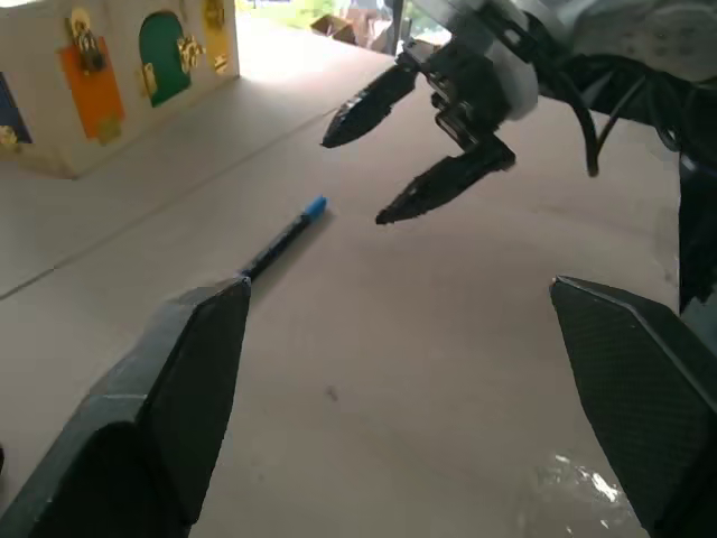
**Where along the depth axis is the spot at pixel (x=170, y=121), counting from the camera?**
44.6 centimetres

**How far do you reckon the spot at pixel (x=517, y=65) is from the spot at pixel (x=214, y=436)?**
24.5 centimetres

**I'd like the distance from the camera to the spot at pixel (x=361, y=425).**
22.4 centimetres

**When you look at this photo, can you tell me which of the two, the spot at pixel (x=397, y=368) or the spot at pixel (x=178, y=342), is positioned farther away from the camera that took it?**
the spot at pixel (x=397, y=368)

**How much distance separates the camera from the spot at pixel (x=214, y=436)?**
7.7 centimetres

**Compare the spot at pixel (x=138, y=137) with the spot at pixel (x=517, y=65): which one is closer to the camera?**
the spot at pixel (x=517, y=65)

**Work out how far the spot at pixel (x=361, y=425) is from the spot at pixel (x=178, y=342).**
17.4 centimetres

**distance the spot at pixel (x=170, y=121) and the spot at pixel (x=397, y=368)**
35.5 centimetres

